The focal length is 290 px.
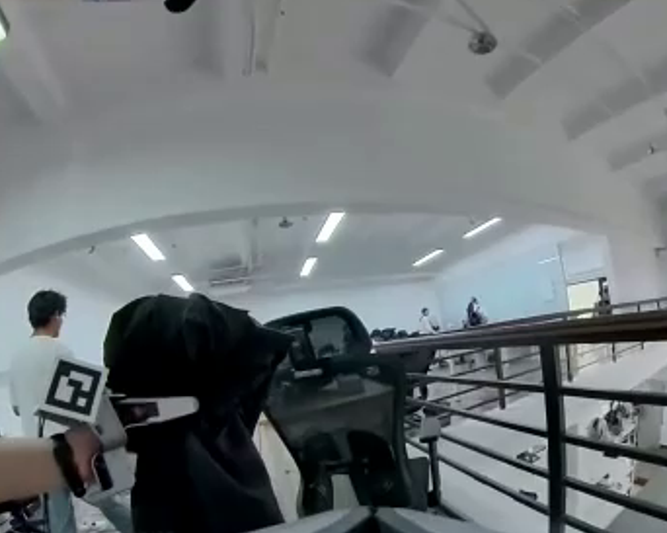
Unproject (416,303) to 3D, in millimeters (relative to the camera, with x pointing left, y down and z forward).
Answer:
(-1810, 767, 6316)

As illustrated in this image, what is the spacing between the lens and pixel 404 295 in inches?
249.26

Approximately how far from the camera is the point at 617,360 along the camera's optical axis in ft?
9.857

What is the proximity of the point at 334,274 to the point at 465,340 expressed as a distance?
5096 millimetres

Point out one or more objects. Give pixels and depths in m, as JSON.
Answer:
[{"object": "clothing", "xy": [196, 434], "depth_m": 0.335}]

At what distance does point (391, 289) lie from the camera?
639.5 cm

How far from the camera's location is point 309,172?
238.4 cm

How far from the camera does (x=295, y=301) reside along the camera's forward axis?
6477 mm

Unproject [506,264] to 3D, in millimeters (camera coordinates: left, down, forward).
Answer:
(-3336, -194, 5297)

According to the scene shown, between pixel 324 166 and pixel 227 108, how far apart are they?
0.928 metres

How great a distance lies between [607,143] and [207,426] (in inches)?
233.40

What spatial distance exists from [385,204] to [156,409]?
237.9 centimetres

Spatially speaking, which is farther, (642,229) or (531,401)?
(642,229)

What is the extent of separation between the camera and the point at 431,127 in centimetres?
286.9

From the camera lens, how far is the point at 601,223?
336.0 centimetres

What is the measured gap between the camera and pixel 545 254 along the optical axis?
15.057 feet

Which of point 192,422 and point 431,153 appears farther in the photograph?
point 431,153

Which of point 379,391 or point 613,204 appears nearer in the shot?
point 379,391
